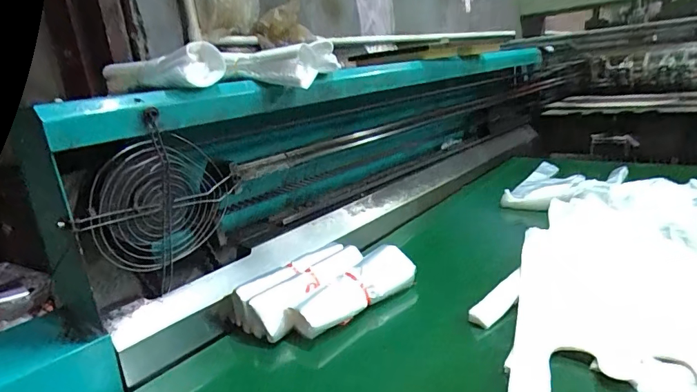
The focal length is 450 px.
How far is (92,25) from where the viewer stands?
1271 mm

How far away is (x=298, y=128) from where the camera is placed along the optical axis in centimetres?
74.0

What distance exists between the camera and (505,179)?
46.02 inches

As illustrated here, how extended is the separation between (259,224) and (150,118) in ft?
1.067

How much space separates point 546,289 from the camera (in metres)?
0.663

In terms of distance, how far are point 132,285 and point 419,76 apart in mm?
671

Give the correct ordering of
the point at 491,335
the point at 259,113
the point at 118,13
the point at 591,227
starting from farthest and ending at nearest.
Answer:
the point at 118,13
the point at 591,227
the point at 259,113
the point at 491,335

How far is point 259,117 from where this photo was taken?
0.626 m

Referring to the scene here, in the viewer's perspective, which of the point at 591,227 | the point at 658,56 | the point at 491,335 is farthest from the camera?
the point at 658,56

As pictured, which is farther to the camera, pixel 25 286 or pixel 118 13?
pixel 25 286

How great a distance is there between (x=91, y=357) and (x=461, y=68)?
880 millimetres

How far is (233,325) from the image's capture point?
2.086 ft

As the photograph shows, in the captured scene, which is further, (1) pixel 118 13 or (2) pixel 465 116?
(1) pixel 118 13

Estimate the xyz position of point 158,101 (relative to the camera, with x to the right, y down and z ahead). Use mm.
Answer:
(-217, -108, 508)

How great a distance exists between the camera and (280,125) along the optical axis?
27.14 inches

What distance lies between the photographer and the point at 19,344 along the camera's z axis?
502mm

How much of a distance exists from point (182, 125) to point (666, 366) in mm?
586

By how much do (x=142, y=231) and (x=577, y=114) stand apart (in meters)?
1.228

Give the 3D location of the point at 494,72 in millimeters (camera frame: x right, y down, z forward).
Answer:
(398, -336, 1215)

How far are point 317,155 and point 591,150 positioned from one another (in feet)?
3.411

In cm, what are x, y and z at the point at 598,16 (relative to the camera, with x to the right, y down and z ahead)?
(86.3, -62.0, 153.8)

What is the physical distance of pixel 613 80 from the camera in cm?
179.3
